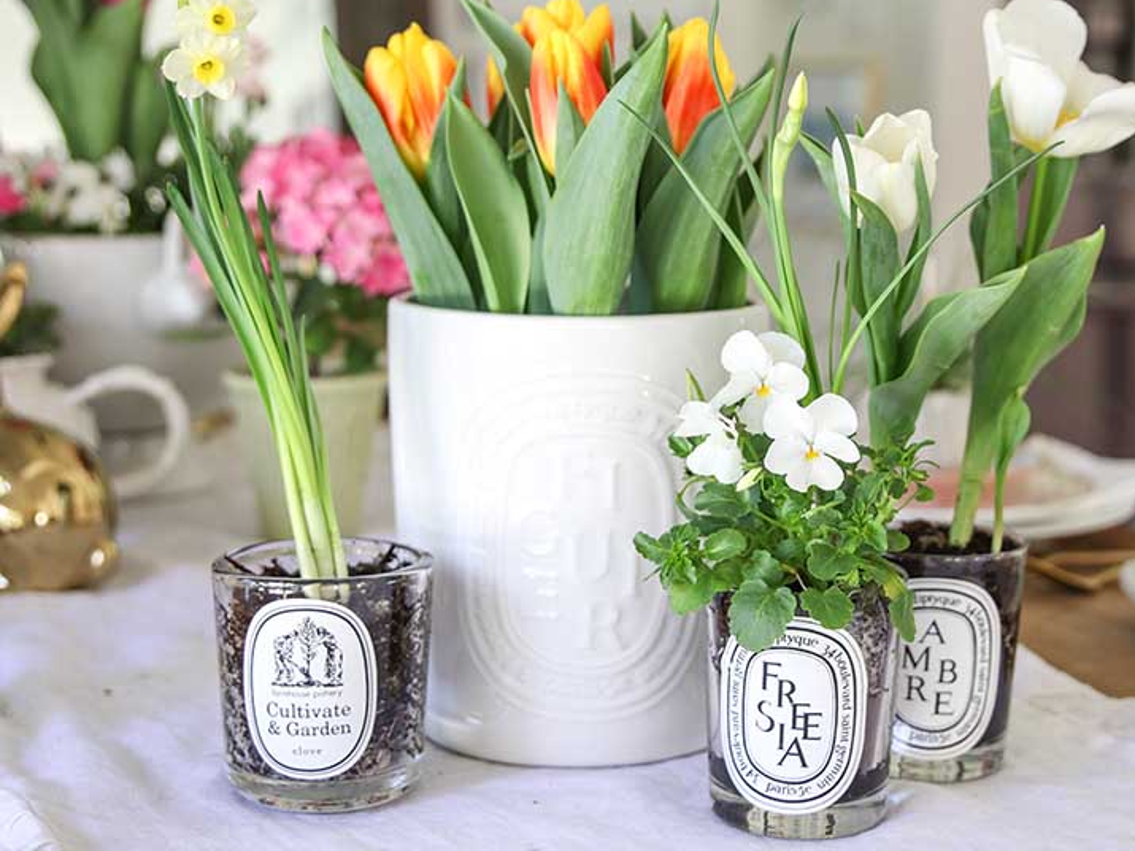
Along the camera's viewing axis, the glass candle jar planter at pixel (324, 673) is 891 millimetres out.
In reality, the glass candle jar planter at pixel (324, 673) is 75 millimetres wide.
The white ceramic planter at pixel (551, 526) appears at a camera distance of 946 millimetres.
Lengthwise, the white ceramic planter at pixel (551, 526) comes in at around 174 millimetres.
Measured from the camera, the green tulip leaf at pixel (602, 194) is 924 millimetres away.
